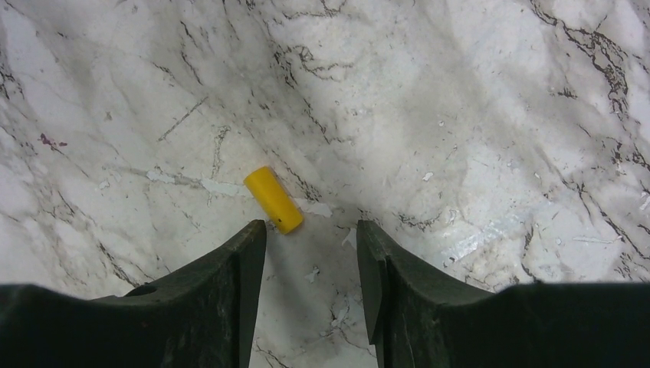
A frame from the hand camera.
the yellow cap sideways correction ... left 2.2 centimetres
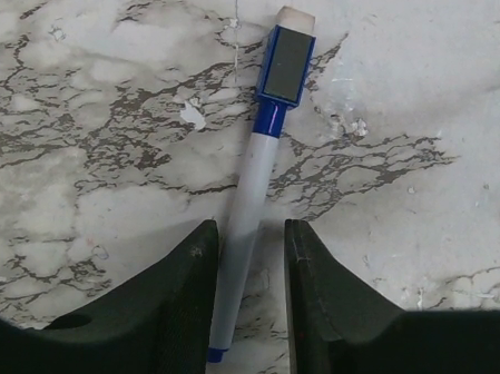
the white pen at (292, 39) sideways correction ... right 1.3 centimetres
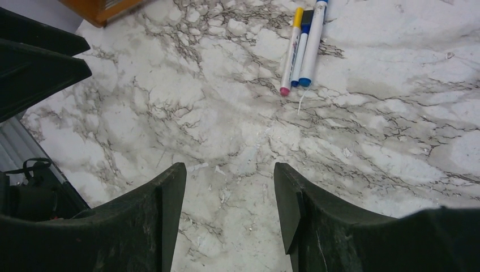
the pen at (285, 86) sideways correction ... right 6.3 centimetres
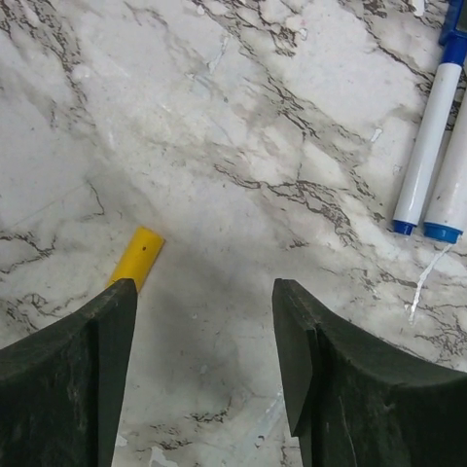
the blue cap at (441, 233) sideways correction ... right 9.4 centimetres
